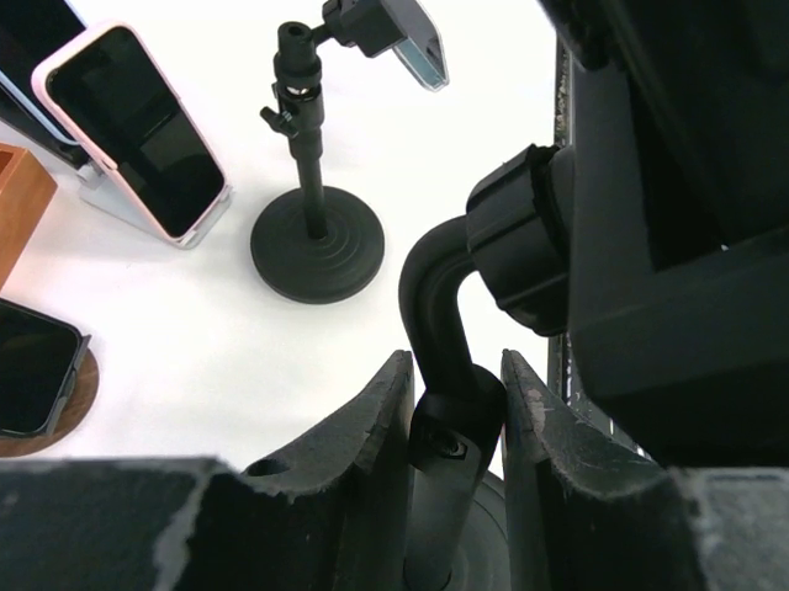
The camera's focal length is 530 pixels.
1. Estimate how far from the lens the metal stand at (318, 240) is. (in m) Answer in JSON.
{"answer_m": 0.451}
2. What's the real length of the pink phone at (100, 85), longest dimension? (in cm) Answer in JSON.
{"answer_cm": 16.2}
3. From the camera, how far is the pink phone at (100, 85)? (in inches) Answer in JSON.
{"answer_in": 13.0}
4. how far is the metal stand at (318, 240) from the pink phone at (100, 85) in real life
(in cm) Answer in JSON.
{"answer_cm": 18.1}
